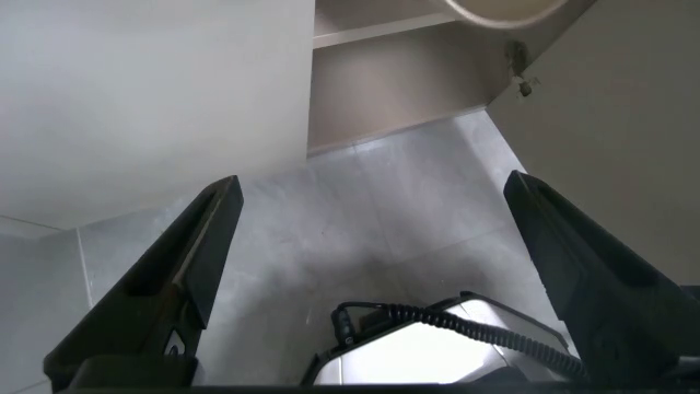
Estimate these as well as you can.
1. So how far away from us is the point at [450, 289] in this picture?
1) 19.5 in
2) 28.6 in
2)
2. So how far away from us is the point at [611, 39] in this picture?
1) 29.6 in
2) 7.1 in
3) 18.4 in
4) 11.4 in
3)
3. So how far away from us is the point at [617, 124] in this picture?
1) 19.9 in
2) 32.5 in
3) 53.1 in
1)
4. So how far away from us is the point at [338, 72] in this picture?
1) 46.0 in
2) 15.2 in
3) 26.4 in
3)
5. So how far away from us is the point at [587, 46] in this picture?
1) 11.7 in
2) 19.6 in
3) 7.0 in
2)
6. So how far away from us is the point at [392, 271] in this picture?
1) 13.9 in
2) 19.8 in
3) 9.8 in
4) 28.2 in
4)
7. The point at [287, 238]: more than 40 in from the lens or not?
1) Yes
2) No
2)
